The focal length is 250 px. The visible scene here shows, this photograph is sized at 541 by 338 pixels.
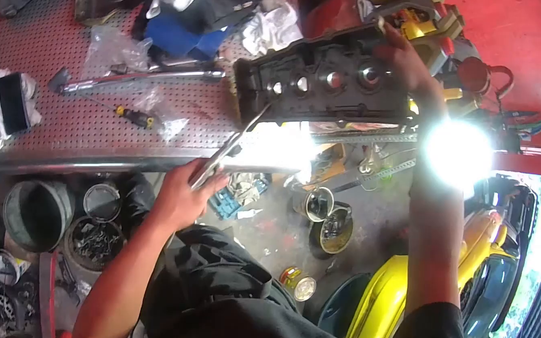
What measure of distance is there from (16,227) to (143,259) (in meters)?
0.92

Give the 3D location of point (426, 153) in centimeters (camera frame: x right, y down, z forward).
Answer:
(23.8, -2.6, 32.0)

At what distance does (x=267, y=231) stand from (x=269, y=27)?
1.13 metres

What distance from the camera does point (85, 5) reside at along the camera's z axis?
16.38 inches

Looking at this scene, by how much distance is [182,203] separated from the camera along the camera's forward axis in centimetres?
31.4

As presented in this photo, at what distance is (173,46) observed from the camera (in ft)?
1.84

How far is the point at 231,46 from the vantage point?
0.67 meters

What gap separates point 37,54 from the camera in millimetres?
392

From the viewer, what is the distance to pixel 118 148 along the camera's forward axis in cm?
52.2

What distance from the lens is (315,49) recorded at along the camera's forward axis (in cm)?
44.2

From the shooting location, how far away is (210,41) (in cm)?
58.3

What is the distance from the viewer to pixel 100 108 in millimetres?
506

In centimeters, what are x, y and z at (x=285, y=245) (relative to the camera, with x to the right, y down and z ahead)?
(11.0, 48.5, 153.9)

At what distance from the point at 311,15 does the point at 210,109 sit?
1.956 feet

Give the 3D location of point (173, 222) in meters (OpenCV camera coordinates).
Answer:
(-0.129, 0.071, 0.309)
